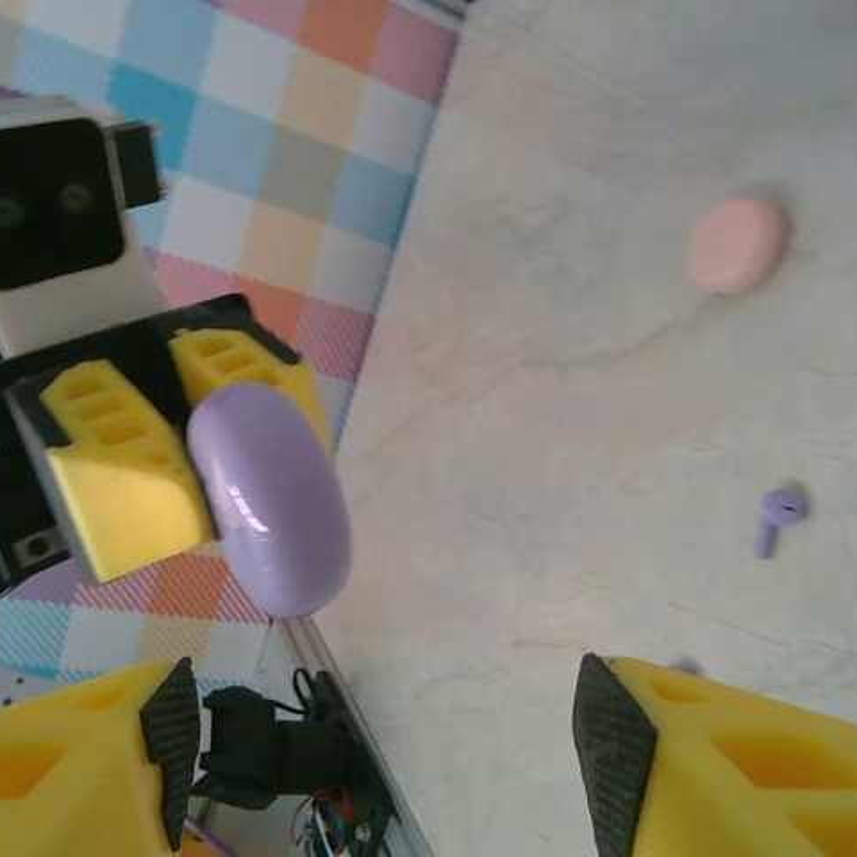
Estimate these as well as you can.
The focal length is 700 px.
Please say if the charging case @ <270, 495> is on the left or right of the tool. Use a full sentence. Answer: To grasp the charging case @ <270, 495>, the jaws have to slide left.
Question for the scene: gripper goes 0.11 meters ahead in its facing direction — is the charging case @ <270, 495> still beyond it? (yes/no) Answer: No.
